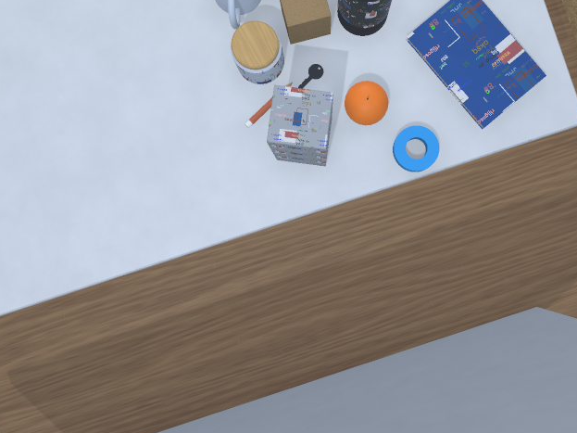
In the comparison between the box seen at (300,124) and the book seen at (475,57), the closer to the camera is the box.
In this image, the depth of the surface at (504,162) is roughly 1.705 meters.
Between the surface at (397,99) and the box seen at (300,124), the distance is 0.245 meters.
Along the camera's viewing axis, the surface at (130,1) is 1.083 meters out.
The image puts the jar seen at (257,52) at a depth of 0.974 meters.
From where the picture was taken, the mug seen at (241,4) is about 1.029 meters away.
The camera sees the surface at (528,55) at a depth of 1.036 meters.
The distance between the lens and the surface at (522,86) is 1.035 meters.
